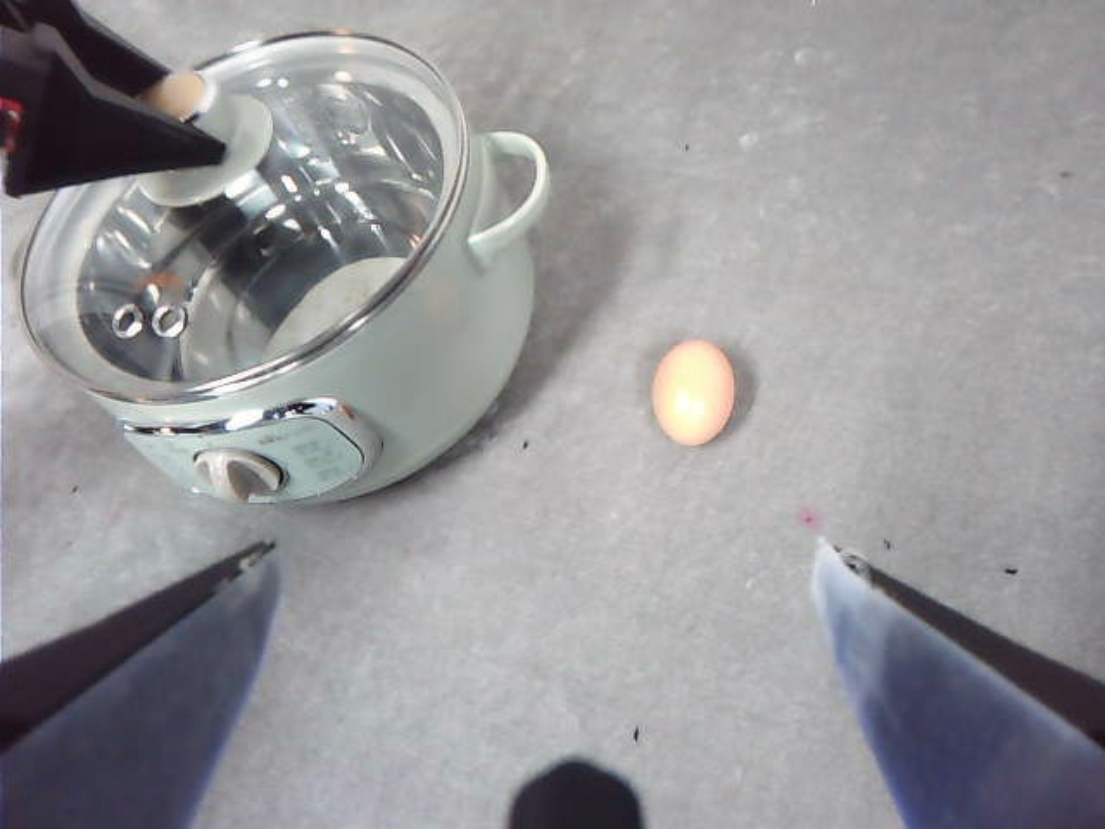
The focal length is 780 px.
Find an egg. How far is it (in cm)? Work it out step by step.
Pixel: (693, 391)
Endpoints: (694, 339), (694, 446)
Apparent size = 446 - 339 = 107 px
Physical size ≈ 5.6 cm
Distance from the camera = focal length * physical size / apparent size = 780 * 5.6 / 107 = 40.8 cm
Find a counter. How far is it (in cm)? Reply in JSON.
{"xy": [967, 259], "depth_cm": 43.2}
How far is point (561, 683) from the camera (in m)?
0.375
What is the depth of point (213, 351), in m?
0.459
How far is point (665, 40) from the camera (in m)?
0.576
